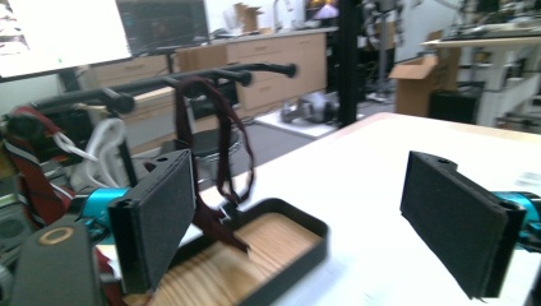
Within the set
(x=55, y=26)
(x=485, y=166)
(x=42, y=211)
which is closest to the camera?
(x=42, y=211)

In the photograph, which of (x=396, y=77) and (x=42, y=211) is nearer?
(x=42, y=211)

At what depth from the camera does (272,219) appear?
33.2 cm

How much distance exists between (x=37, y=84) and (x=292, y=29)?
2.585 metres

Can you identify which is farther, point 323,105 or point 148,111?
point 323,105

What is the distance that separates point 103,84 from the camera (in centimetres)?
208.4

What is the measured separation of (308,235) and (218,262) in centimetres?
9.8

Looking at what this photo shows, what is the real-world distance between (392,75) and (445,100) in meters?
0.419

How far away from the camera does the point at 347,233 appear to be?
1.023 ft

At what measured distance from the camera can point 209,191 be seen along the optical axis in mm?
441

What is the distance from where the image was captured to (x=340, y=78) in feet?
4.821

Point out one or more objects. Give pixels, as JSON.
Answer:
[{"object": "tray", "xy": [306, 245]}, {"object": "looped tie", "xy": [223, 128]}]

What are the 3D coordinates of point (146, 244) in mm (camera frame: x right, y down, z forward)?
(-29, 22, 65)

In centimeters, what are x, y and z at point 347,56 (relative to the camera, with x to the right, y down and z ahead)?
(38.7, -48.3, 138.9)

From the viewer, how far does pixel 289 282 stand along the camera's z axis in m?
0.246

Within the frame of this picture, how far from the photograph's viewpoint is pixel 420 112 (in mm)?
2080

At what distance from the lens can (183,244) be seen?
0.927 ft

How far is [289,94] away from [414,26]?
2.173m
